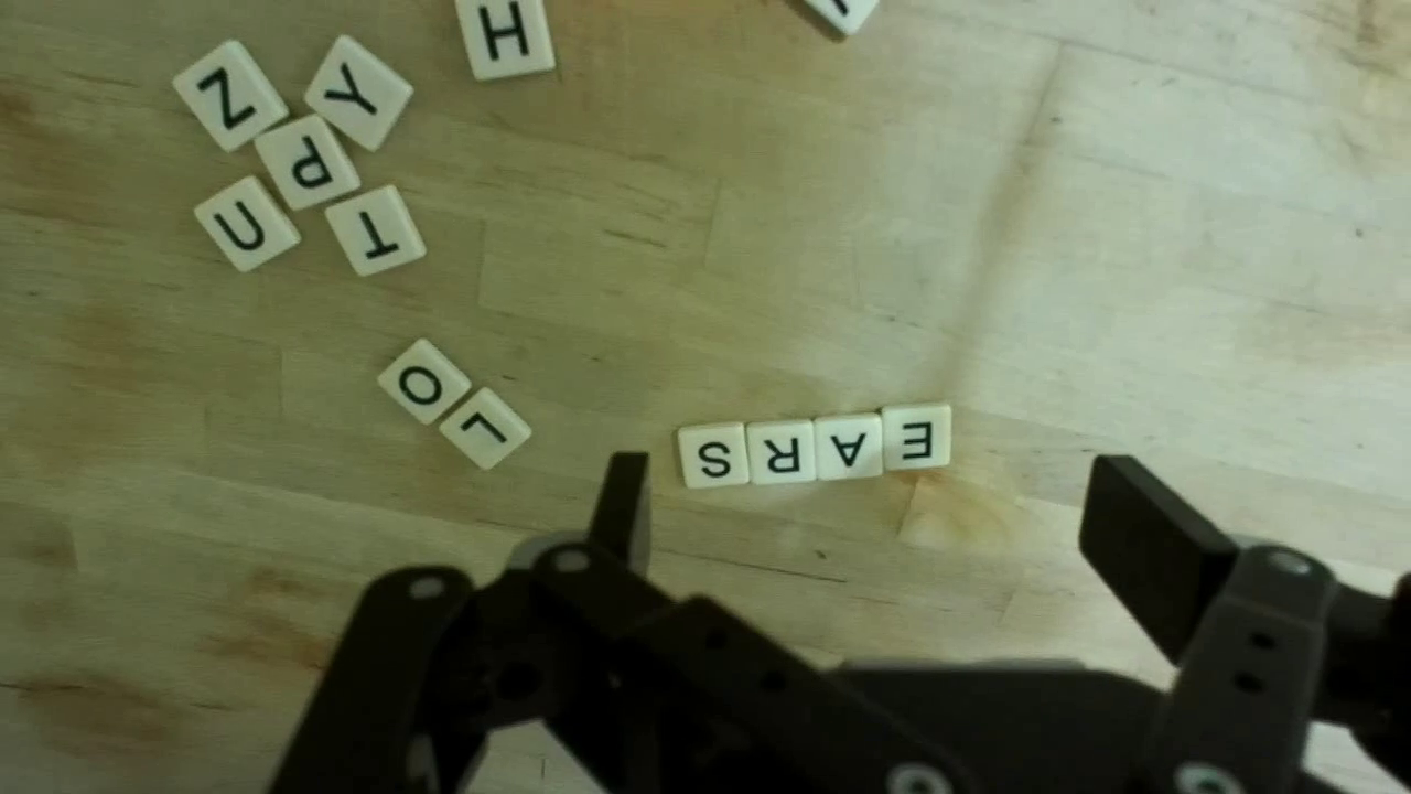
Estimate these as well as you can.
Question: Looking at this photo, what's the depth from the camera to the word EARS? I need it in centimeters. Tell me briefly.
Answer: The word EARS sits 22.6cm from the camera.

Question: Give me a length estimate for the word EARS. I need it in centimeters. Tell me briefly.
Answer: At full length, the word EARS measures close to 7.6cm.

